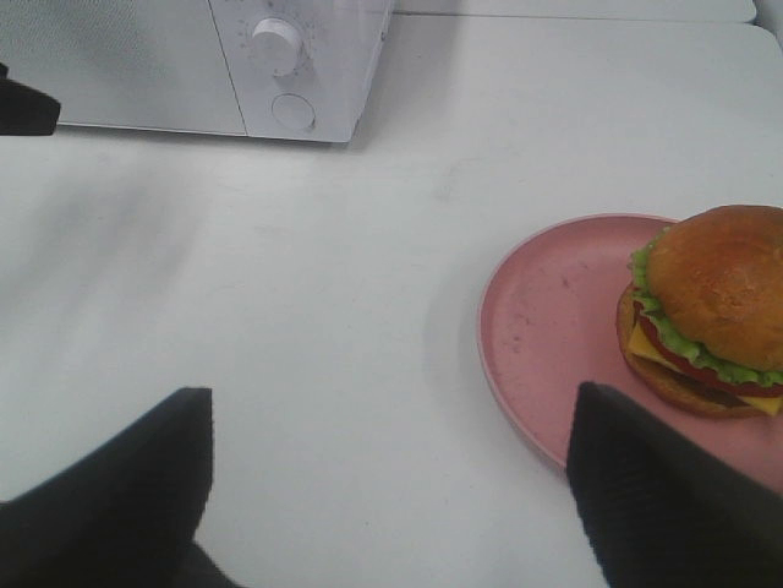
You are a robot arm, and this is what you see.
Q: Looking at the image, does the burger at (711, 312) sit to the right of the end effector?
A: yes
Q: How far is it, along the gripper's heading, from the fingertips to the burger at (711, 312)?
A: approx. 0.17 m
